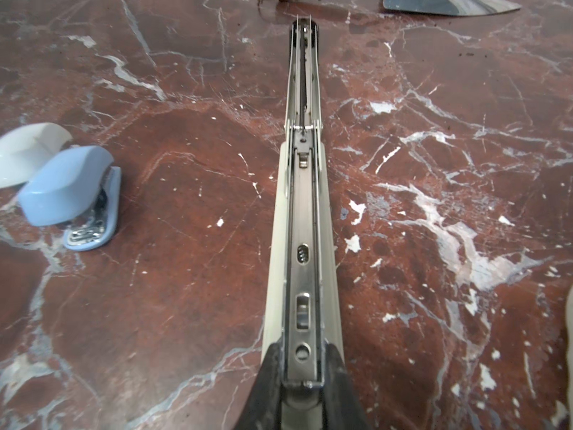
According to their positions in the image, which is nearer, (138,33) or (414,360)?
(414,360)

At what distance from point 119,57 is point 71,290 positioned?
0.241 meters

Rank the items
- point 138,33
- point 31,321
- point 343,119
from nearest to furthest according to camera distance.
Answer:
1. point 31,321
2. point 343,119
3. point 138,33

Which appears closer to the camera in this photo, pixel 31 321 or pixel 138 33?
pixel 31 321

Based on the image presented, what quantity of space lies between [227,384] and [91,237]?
113mm

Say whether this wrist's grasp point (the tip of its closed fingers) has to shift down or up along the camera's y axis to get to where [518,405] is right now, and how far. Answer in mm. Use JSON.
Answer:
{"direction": "down", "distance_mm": 25}

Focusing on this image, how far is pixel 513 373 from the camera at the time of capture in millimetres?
104

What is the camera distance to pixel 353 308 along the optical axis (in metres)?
0.123

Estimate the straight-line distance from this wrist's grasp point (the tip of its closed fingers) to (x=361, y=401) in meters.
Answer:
0.040

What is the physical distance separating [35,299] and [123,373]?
70mm

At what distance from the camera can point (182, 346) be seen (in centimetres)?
12.1

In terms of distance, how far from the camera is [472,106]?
19.5 cm

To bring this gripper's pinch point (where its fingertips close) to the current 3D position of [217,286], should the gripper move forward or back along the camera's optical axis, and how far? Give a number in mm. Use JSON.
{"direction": "forward", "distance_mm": 41}

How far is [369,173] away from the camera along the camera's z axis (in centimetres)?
16.7

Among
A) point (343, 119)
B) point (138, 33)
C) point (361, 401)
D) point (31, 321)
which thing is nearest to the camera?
point (361, 401)

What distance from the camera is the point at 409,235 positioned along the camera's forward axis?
141 mm

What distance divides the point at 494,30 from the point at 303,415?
0.374 meters

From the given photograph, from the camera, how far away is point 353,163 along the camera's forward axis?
0.172m

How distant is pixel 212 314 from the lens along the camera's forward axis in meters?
0.128

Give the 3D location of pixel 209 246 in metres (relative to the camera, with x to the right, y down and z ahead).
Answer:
(-0.046, 0.018, 0.148)

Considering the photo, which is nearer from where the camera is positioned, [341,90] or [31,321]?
[31,321]

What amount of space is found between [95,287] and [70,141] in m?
0.131

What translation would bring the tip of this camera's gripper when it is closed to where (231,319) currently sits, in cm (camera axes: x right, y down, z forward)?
(-3.2, -0.1, 3.2)

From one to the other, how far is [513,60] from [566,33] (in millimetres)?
85

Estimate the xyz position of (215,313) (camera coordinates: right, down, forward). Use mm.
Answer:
(-37, 48, 128)

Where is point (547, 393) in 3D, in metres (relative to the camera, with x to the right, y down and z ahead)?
(0.115, 0.073, 0.099)

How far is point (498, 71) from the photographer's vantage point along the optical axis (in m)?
0.217
